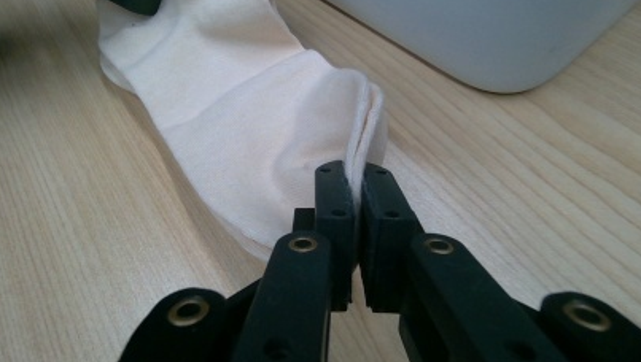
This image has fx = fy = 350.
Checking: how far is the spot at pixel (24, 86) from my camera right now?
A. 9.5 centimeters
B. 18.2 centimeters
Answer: B
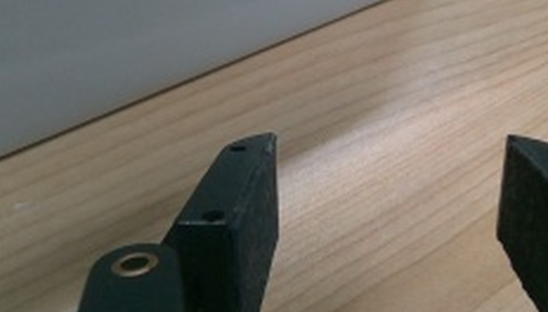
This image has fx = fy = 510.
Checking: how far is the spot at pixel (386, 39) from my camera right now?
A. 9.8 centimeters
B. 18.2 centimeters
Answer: B
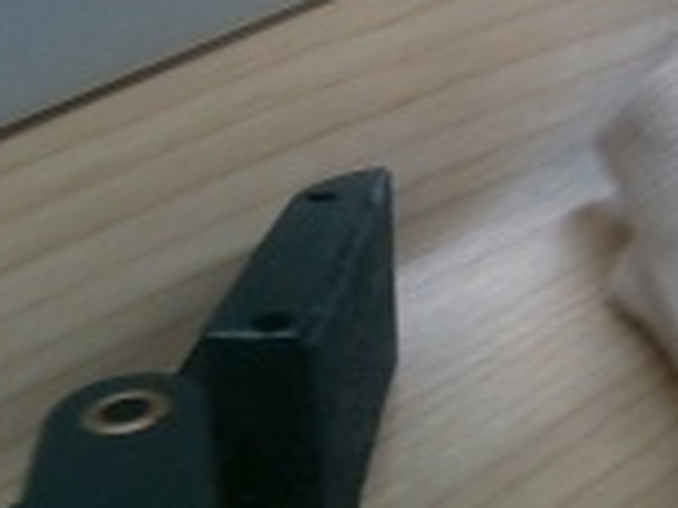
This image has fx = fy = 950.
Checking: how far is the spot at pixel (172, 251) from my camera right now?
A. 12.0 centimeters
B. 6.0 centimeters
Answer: A
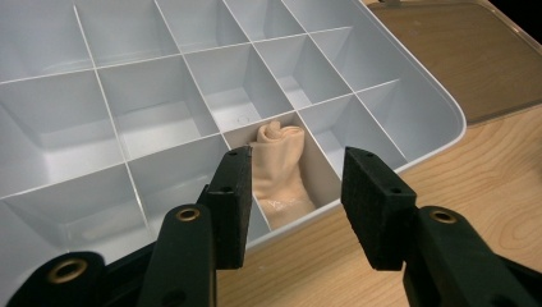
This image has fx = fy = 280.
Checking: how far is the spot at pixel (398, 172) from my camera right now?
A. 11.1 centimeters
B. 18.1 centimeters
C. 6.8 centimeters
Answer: B
